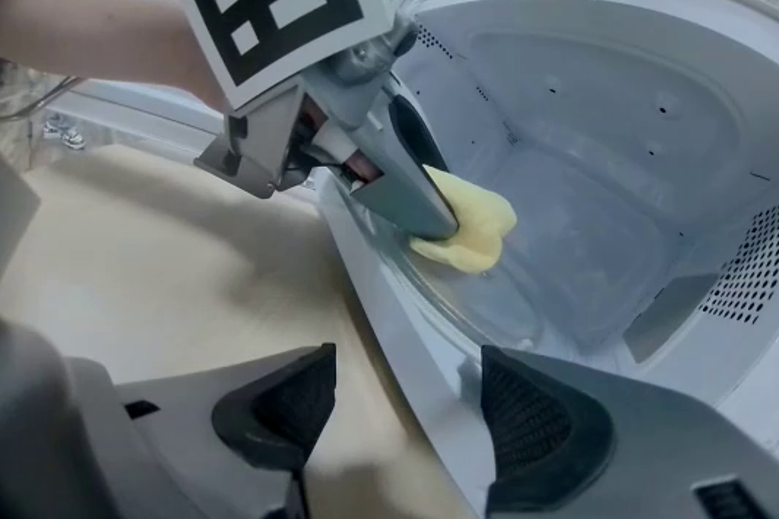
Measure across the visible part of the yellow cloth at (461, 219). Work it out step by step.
Real size ≈ 6.0 cm
Edges: (445, 263), (475, 184)
Size in pixels = √((475 - 445)² + (263 - 184)²) = 85 px
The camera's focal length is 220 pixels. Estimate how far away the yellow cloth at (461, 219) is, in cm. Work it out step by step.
Depth = focal length × real size / size in pixels = 220 × 6.0 / 85 = 15.5 cm
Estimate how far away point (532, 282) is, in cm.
28.2
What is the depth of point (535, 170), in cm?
30.4
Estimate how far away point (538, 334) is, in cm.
16.9
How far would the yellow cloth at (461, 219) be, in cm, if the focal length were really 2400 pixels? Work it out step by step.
Depth = focal length × real size / size in pixels = 2400 × 6.0 / 85 = 169.4 cm
